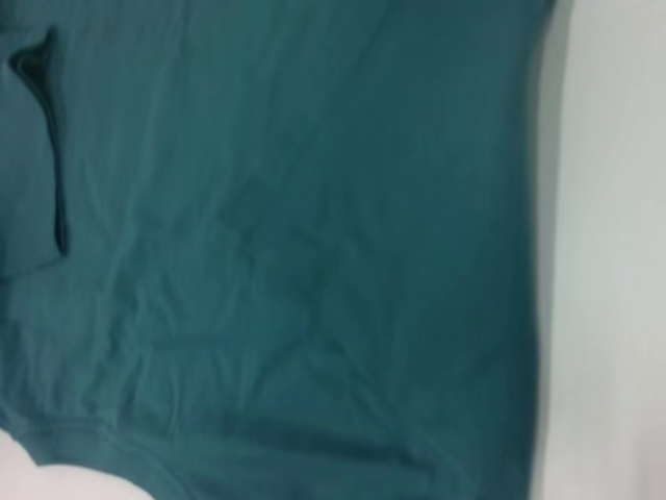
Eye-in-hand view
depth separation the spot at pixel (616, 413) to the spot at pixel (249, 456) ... 3.4 inches.
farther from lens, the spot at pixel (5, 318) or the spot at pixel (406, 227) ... The spot at pixel (5, 318).
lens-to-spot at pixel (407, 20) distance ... 11.2 inches.
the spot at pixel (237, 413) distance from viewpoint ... 12.4 inches.
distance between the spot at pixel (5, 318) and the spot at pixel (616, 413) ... 15.6 inches.
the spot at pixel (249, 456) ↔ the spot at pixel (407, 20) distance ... 8.5 inches.
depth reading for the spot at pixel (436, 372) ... 10.2 inches.
